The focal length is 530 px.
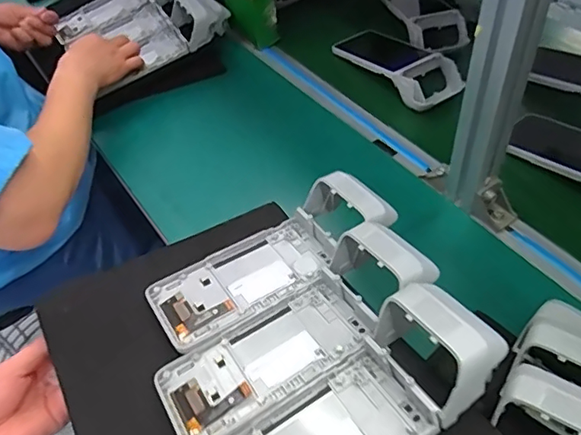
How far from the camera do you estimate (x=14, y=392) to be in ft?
1.45

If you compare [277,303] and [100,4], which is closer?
[277,303]

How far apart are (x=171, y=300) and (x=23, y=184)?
23.0 centimetres

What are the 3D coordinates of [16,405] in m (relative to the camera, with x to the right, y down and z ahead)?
(-0.230, 0.158, 0.444)

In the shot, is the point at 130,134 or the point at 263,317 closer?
the point at 263,317

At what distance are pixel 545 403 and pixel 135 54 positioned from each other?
654 millimetres

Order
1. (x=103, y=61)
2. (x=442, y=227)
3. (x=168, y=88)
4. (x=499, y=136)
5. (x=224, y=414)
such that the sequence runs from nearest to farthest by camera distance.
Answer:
1. (x=224, y=414)
2. (x=499, y=136)
3. (x=442, y=227)
4. (x=103, y=61)
5. (x=168, y=88)

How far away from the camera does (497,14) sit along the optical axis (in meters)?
0.43

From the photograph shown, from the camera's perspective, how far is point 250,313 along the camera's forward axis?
1.452 ft

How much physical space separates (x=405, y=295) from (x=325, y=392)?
92 mm

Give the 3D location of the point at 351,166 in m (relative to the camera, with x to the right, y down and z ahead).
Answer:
(0.076, -0.063, 0.661)

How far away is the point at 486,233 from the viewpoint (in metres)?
0.59

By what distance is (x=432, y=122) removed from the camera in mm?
745

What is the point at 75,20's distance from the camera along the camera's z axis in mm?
857

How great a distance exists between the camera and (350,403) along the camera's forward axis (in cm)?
37.0

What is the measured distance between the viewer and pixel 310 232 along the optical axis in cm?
50.8

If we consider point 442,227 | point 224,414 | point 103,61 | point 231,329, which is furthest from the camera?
point 103,61

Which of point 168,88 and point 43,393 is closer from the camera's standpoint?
point 43,393

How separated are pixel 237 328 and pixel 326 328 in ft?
0.24

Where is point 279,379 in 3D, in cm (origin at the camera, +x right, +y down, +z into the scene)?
(-0.8, 12.0, 39.3)

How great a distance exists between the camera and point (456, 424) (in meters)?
0.34

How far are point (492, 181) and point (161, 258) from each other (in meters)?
0.36

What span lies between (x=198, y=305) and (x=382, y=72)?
444 mm
